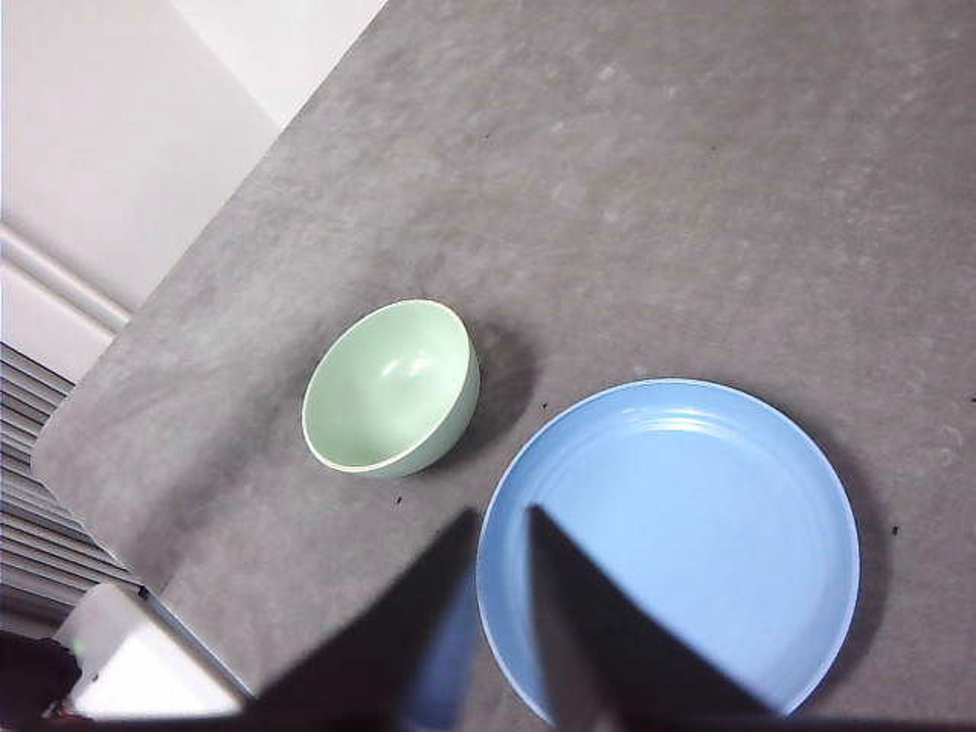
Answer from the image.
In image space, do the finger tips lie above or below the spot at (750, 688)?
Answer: Above.
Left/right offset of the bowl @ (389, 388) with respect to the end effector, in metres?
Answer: Left: 0.086 metres.
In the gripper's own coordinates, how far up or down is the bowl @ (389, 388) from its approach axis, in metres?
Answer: Down: 0.139 metres.
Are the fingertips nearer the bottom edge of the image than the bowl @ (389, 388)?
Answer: Yes.
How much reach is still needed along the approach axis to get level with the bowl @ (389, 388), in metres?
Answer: Roughly 0.387 metres.
